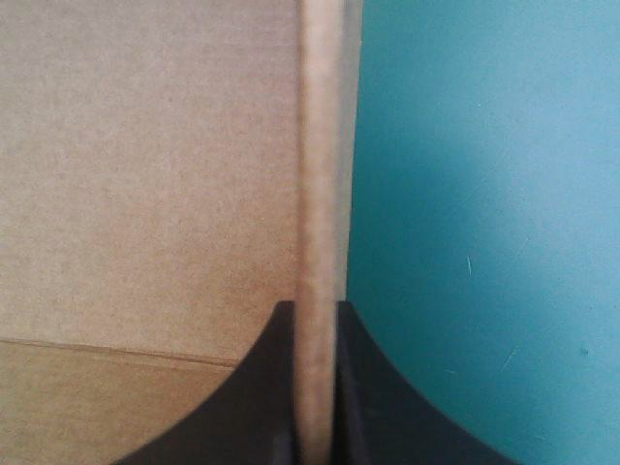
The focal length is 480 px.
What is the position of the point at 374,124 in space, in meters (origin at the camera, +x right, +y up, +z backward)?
(0.045, 0.059, -0.328)

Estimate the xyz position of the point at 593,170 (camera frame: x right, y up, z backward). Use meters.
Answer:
(0.162, 0.022, -0.275)

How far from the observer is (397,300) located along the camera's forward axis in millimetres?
310

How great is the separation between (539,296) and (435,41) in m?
0.173

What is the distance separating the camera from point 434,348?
0.978ft

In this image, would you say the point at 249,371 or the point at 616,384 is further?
the point at 616,384

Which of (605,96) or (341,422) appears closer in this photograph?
(341,422)

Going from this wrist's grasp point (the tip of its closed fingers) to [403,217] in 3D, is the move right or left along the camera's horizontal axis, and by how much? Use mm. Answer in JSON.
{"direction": "right", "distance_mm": 61}

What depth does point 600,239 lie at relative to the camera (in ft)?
0.886

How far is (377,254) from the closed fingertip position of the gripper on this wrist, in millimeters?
201

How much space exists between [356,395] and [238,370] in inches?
0.86

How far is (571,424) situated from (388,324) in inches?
4.41

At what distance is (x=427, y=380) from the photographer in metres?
0.298

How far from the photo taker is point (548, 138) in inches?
11.24

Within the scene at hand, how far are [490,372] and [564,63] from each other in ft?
0.617

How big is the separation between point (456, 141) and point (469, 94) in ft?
0.102

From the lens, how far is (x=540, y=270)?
0.280 meters

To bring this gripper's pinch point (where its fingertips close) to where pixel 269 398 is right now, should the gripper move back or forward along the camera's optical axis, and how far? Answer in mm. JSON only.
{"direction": "back", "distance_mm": 46}

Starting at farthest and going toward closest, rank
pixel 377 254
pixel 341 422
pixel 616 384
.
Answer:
pixel 377 254 > pixel 616 384 > pixel 341 422

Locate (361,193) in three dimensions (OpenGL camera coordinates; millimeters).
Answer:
(36, 11, -326)

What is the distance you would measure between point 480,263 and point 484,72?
0.120 m

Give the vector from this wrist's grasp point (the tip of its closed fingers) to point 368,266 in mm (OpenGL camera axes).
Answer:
(38, -6, -197)

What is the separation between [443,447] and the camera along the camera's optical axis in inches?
2.49

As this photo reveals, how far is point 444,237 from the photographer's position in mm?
303

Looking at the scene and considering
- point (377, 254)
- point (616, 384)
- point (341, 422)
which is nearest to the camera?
point (341, 422)

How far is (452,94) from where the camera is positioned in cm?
30.9
